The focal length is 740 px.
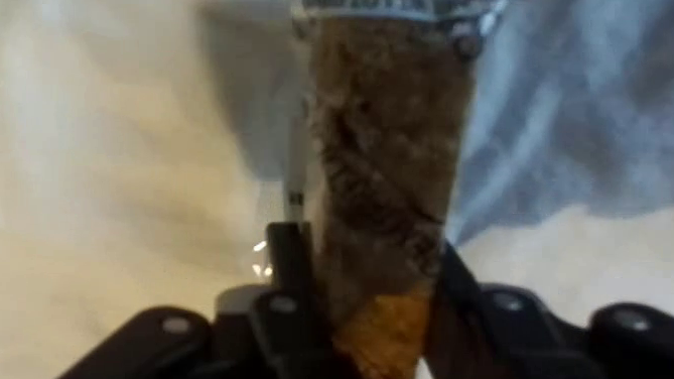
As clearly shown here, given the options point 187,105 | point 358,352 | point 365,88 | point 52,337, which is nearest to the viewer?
point 365,88

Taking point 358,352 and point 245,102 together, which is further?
point 245,102

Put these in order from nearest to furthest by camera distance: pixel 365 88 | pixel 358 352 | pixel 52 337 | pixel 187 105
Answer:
1. pixel 365 88
2. pixel 358 352
3. pixel 187 105
4. pixel 52 337

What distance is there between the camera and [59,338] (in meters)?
0.19

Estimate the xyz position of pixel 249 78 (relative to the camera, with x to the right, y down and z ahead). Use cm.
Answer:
(-1.8, -2.3, 15.1)

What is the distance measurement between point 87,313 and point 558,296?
11.4 cm

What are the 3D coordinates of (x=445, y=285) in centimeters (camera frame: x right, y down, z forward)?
(1.9, 1.7, 13.9)

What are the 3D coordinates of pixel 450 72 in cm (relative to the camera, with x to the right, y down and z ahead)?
(1.6, -1.7, 11.1)

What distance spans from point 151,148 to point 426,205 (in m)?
0.07

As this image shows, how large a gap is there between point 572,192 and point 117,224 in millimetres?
100

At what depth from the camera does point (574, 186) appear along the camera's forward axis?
0.522ft

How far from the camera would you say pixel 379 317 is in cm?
13.0

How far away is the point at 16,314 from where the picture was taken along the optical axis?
0.602ft

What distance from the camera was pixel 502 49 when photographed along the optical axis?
5.75 inches

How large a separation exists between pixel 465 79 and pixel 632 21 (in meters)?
0.05

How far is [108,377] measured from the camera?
4.02 inches

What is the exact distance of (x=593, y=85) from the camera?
14.7 centimetres

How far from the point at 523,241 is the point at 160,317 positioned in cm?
8.5

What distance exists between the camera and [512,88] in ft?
0.49

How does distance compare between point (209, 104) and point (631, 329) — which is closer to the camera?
point (631, 329)

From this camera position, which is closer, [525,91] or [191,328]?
[191,328]

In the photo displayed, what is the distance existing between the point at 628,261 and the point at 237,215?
84 millimetres

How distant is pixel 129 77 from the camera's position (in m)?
0.15
